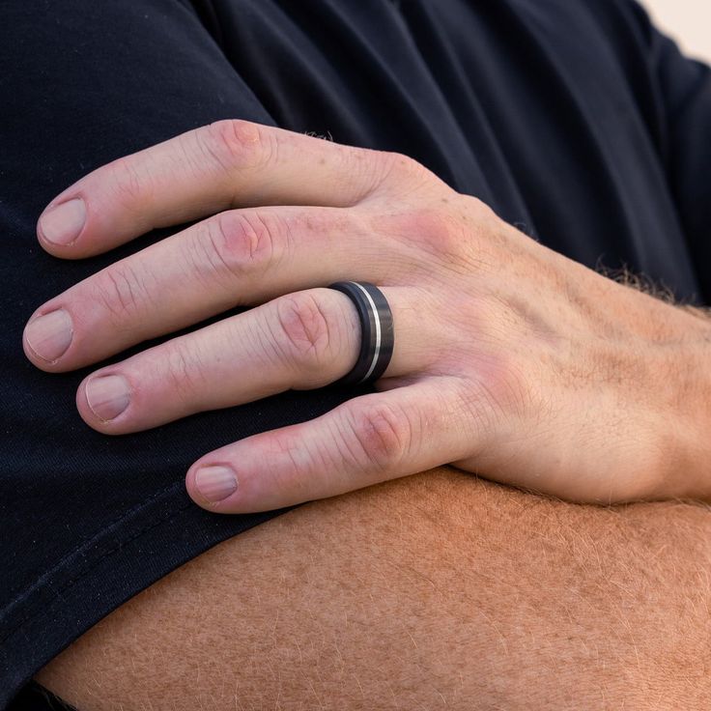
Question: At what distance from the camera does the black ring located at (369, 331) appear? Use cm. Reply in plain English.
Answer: From the viewpoint of this photo, the black ring located at (369, 331) is 27.9 cm away.

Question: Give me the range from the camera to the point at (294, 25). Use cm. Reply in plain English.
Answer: The point at (294, 25) is at a depth of 37.1 cm.

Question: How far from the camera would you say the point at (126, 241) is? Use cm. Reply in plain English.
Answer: The estimated depth of the point at (126, 241) from the camera is 28.2 cm.

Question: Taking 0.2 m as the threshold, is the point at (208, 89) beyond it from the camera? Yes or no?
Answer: Yes

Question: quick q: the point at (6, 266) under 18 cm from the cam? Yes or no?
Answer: No

